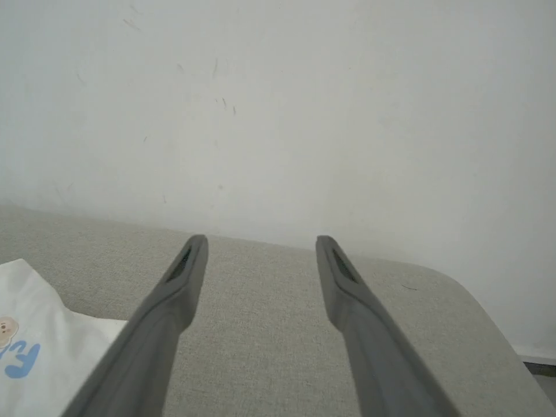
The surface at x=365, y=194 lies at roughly 22.0 inches from the camera.
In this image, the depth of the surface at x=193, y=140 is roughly 21.4 inches.
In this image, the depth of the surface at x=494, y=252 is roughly 23.0 inches.
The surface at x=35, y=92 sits 20.8 inches from the camera.
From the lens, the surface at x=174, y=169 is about 22.7 inches away.
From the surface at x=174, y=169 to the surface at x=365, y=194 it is 15.3 inches.
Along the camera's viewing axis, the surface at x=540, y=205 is 20.9 inches out.
